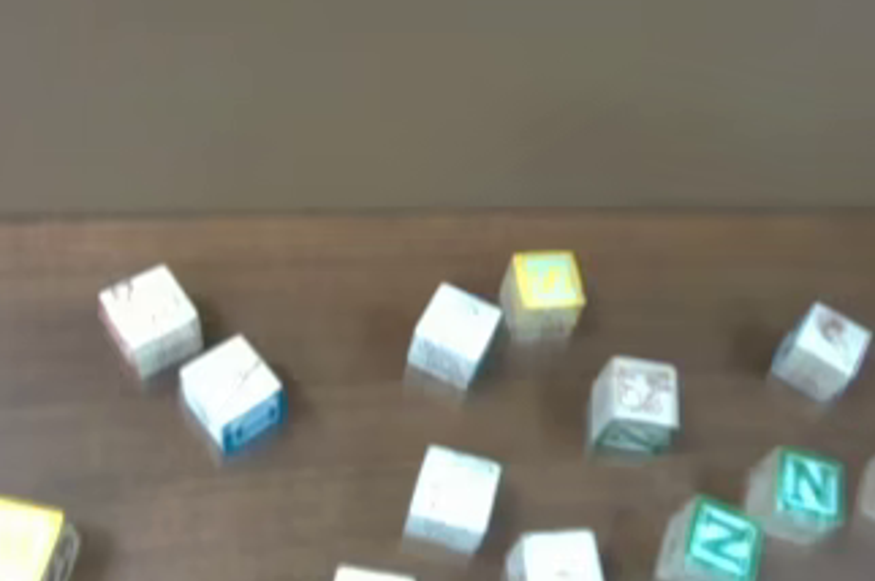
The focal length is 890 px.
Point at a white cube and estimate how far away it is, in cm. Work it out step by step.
Position in the image: (150, 319)
Endpoints: (115, 339), (190, 300)
Size in pixels = √((190 − 115)² + (339 − 300)²) = 85 px
Physical size ≈ 3.3 cm
Depth = focal length × physical size ÷ size in pixels = 890 × 3.3 ÷ 85 = 34.6 cm
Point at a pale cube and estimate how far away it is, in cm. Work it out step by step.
Position in the image: (822, 357)
Endpoints: (802, 389), (843, 315)
Size in pixels = √((843 − 802)² + (389 − 315)²) = 85 px
Physical size ≈ 4.0 cm
Depth = focal length × physical size ÷ size in pixels = 890 × 4.0 ÷ 85 = 41.9 cm
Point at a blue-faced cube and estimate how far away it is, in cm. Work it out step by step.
Position in the image: (235, 397)
Endpoints: (207, 354), (261, 435)
Size in pixels = √((261 − 207)² + (435 − 354)²) = 97 px
Physical size ≈ 4.0 cm
Depth = focal length × physical size ÷ size in pixels = 890 × 4.0 ÷ 97 = 36.7 cm
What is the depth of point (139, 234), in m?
0.420
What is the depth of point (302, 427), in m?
0.381
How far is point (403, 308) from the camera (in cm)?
42.1
